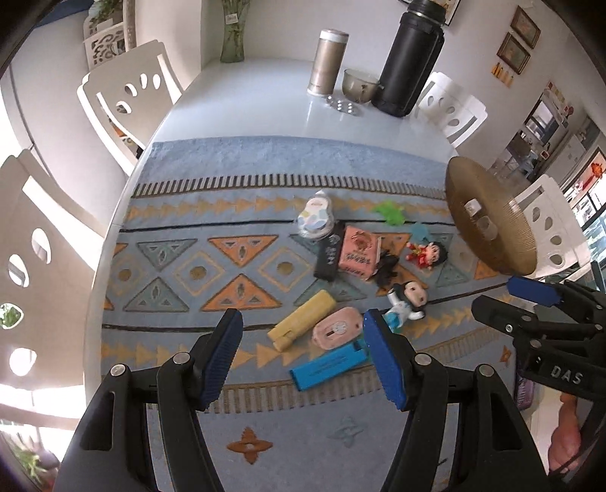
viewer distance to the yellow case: 22.4 cm.
